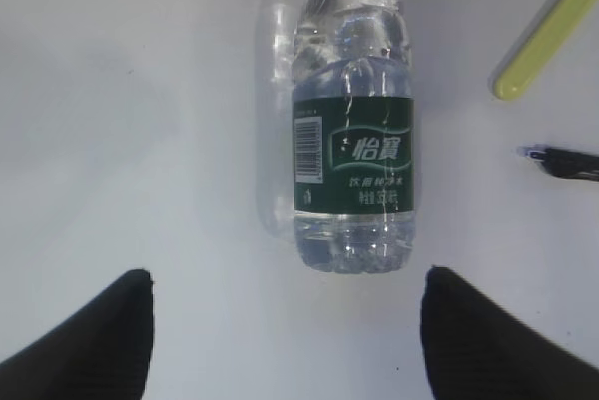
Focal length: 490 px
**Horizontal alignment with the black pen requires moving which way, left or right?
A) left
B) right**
B) right

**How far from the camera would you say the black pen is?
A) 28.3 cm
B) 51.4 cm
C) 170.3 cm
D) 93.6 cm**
A) 28.3 cm

